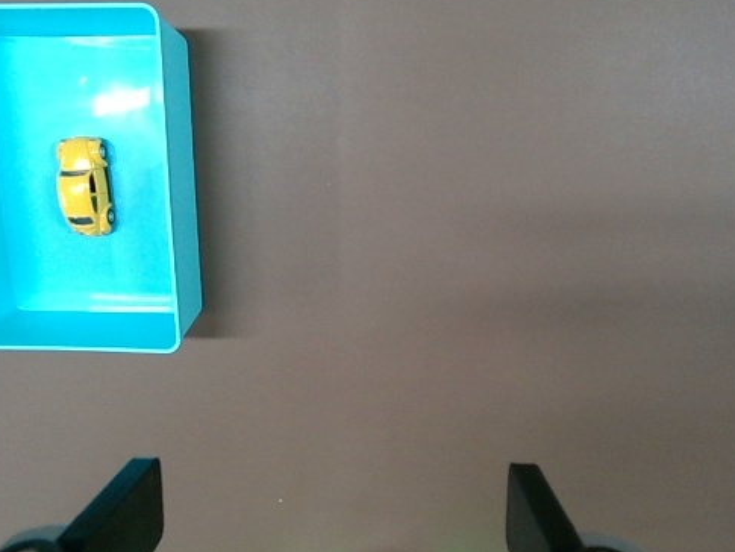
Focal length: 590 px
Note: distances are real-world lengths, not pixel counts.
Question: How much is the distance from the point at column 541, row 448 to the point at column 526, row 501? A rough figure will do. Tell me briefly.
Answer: About 24 in, straight-line.

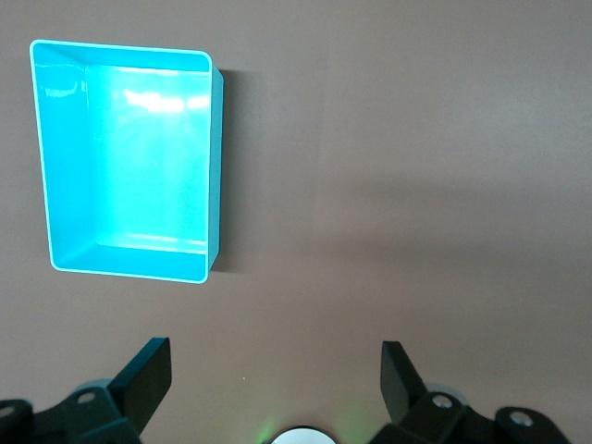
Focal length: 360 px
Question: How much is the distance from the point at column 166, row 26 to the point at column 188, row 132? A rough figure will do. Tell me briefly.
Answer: About 6 in, straight-line.

